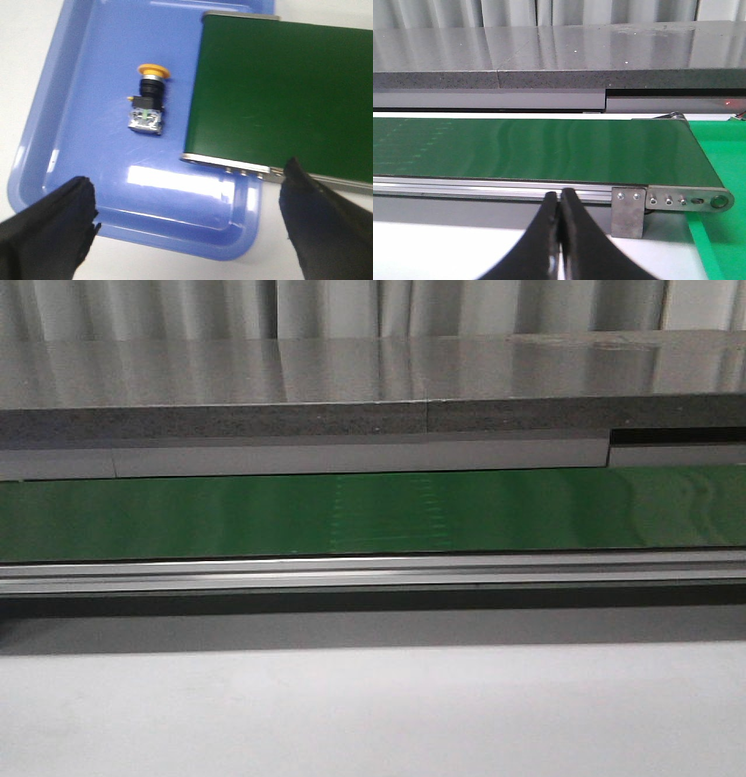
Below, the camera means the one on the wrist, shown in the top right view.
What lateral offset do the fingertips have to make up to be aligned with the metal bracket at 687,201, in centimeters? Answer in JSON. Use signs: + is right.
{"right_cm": 12.0}
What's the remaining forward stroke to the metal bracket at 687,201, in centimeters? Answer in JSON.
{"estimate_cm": 13.1}
